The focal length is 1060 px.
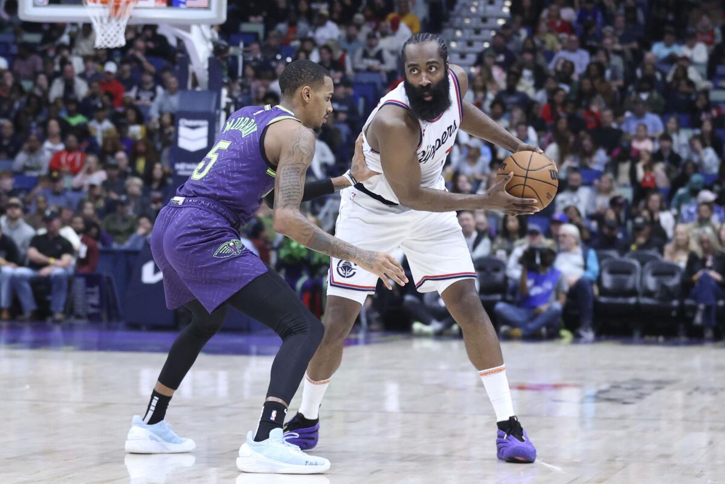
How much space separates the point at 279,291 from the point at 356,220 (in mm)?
989

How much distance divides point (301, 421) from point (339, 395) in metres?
1.90

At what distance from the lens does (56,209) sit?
582 inches

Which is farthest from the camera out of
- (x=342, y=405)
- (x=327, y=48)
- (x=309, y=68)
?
(x=327, y=48)

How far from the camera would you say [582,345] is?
1186 centimetres

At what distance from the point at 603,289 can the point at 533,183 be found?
839 centimetres

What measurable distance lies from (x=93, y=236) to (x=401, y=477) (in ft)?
35.0

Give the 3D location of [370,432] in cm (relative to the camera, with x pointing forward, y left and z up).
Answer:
(573, -4, -103)

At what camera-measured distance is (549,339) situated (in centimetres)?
1266

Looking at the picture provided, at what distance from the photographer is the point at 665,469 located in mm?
4727

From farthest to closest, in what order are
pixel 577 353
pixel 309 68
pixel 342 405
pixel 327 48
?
pixel 327 48 → pixel 577 353 → pixel 342 405 → pixel 309 68

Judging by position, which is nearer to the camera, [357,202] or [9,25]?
[357,202]

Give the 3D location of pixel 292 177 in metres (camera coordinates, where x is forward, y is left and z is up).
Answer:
(4.50, 0.30, 0.27)

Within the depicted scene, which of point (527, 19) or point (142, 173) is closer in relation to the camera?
point (142, 173)

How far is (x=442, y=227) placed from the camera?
544 centimetres

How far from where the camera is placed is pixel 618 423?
612cm

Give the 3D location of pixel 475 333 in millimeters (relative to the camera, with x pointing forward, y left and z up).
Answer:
(5242, -563, -455)

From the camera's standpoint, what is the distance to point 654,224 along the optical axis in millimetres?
13578

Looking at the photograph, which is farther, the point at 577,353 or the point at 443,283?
the point at 577,353

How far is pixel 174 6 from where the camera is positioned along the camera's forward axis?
1071 cm

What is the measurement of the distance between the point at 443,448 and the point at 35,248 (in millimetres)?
10056

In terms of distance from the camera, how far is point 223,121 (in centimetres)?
1244

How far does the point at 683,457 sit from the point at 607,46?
13524 mm
